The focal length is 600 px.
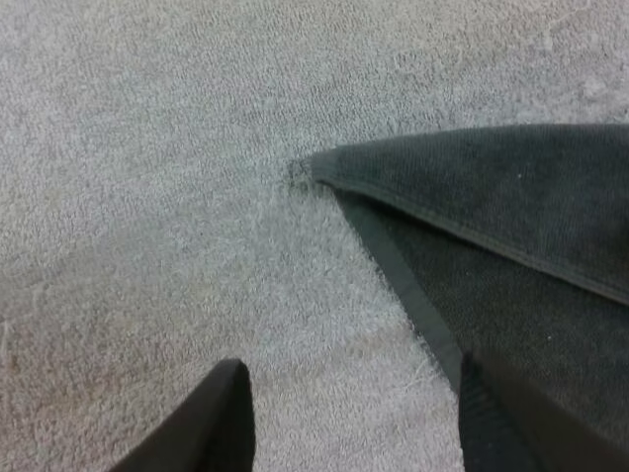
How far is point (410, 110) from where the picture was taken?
0.999 ft

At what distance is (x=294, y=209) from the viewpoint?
0.946 ft

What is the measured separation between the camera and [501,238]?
0.286m

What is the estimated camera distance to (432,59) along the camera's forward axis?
1.018 ft

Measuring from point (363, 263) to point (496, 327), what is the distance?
70mm

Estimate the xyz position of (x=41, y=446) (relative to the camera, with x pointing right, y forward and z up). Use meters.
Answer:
(-0.115, 0.257, -0.089)

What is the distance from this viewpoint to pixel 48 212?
0.271m

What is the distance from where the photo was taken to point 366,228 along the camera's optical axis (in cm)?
29.5

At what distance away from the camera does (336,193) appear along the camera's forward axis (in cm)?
29.3

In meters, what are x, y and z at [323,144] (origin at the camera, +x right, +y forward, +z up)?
(0.005, 0.295, 0.045)

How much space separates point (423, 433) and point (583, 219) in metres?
0.129

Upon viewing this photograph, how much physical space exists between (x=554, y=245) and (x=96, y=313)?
21.4cm

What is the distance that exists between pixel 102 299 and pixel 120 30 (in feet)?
0.412

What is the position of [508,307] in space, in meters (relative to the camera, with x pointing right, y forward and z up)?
(0.093, 0.286, -0.034)

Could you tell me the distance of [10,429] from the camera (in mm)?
256

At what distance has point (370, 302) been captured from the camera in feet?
0.944

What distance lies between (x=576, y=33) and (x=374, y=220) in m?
0.153

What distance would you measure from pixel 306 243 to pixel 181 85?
0.312ft
